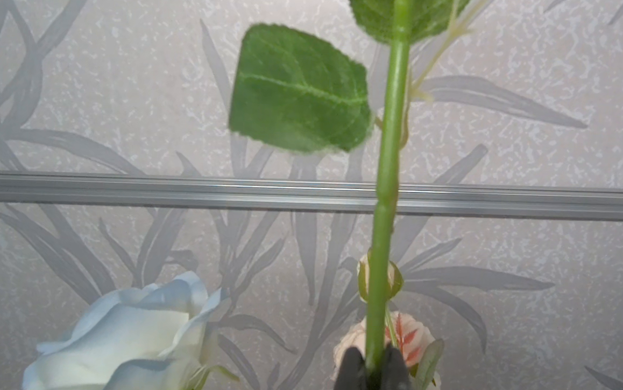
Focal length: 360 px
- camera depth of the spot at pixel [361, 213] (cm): 52.7
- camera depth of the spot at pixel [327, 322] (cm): 59.8
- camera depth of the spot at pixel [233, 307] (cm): 61.8
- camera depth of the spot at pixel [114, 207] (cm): 59.2
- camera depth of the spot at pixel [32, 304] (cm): 67.5
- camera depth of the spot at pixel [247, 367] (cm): 65.0
